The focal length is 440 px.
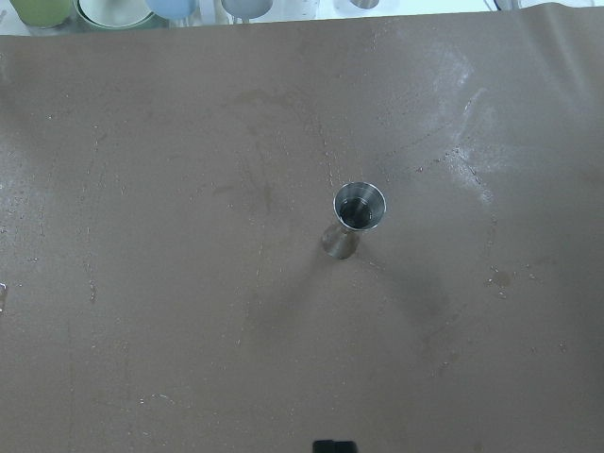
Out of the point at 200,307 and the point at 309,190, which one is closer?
the point at 200,307

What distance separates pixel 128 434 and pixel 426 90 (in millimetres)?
532

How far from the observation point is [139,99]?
0.542 metres

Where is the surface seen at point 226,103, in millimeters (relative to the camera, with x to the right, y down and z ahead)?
(-95, -158, 552)

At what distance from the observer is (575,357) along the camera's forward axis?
1.574 feet

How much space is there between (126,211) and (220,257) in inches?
4.63

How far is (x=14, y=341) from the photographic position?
0.435m

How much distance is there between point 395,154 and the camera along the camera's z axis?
548 millimetres

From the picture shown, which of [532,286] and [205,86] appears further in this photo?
[205,86]

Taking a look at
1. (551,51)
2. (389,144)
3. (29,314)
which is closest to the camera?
(29,314)

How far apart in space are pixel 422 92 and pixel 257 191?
0.262 meters

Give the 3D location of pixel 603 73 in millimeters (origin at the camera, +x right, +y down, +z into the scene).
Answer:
(430, -223, 622)

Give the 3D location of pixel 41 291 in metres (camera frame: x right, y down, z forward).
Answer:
(-0.270, 0.064, 0.454)

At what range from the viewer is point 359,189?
41.0 cm

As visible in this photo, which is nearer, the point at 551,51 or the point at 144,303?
the point at 144,303

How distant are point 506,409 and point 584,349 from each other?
0.385 ft

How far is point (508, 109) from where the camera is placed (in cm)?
58.7

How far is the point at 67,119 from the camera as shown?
52.4cm

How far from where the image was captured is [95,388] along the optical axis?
42.7 cm

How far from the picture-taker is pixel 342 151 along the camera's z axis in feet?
1.780

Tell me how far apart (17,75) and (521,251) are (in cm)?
64.7

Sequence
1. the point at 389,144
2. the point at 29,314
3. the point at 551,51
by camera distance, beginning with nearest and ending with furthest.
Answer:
the point at 29,314 → the point at 389,144 → the point at 551,51

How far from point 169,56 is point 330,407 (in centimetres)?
46.7
